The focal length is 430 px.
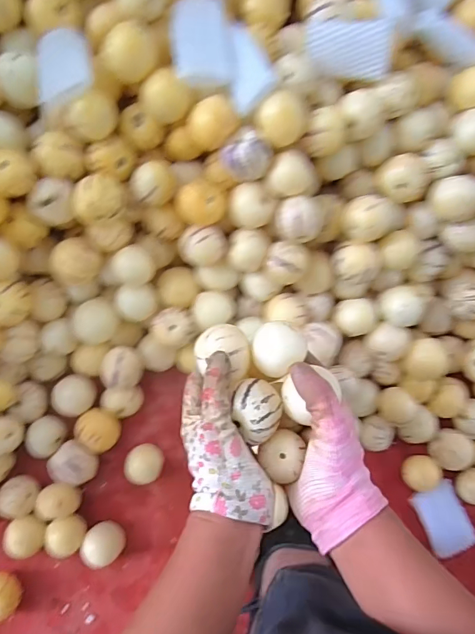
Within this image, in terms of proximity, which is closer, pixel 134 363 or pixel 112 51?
pixel 112 51

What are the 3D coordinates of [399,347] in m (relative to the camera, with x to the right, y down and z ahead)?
(0.206, 0.039, 0.549)

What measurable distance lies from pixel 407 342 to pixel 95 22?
0.503 metres

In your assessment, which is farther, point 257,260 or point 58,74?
point 257,260

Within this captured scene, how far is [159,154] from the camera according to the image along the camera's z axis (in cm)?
50.0

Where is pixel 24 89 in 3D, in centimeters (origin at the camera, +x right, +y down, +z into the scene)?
(-21.9, -23.4, 44.4)

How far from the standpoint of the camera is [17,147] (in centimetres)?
45.5

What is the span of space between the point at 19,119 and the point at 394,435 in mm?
604

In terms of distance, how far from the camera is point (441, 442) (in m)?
0.590

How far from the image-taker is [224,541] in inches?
12.05

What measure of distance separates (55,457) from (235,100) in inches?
18.22

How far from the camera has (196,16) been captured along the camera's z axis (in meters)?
0.433

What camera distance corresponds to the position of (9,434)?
52.5 cm

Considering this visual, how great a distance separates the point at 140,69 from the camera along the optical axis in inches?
17.19

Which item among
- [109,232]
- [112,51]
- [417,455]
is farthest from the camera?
[417,455]

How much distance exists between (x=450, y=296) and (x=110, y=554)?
0.550m

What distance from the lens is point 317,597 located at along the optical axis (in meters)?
0.372

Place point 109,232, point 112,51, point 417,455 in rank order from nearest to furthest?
point 112,51 < point 109,232 < point 417,455

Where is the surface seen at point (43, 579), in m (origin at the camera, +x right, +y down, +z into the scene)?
(-0.248, 0.336, 0.553)

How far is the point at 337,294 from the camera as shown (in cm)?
56.5

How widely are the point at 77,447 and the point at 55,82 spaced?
0.405 metres

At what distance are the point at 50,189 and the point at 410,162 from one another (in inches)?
15.57
